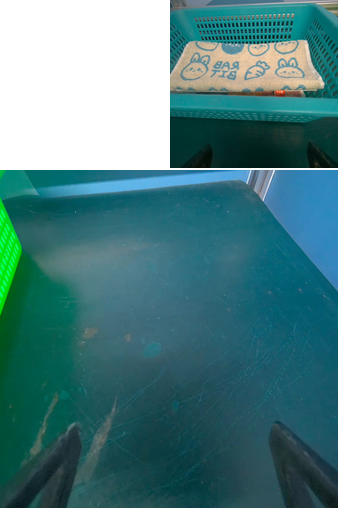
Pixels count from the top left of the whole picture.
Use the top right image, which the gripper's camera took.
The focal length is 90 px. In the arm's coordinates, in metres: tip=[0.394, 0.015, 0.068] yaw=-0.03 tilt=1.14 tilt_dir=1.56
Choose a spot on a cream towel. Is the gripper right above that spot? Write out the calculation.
Cream towel: pixel (242, 68)
Going straight down, the gripper lands at: (259, 149)
Error right in the picture ≈ -0.032 m
Error up in the picture ≈ 0.122 m
Picture right, in the arm's axes = (cos(yaw), sin(yaw)) = (cos(-0.03), sin(-0.03)) = (1.000, -0.030)
Picture up, in the arm's axes = (-sin(yaw), cos(yaw)) = (0.030, 1.000)
Move = error right · picture right + error up · picture up = -0.032 · (1.000, -0.030) + 0.122 · (0.030, 1.000) = (-0.028, 0.123) m
New position = tip + move = (0.394, 0.015) + (-0.028, 0.123) = (0.366, 0.138) m
Distance to move = √((-0.028)² + 0.123²) = 0.126 m
Lined up (within 0.02 m)? 0.126 ≥ 0.02, so no
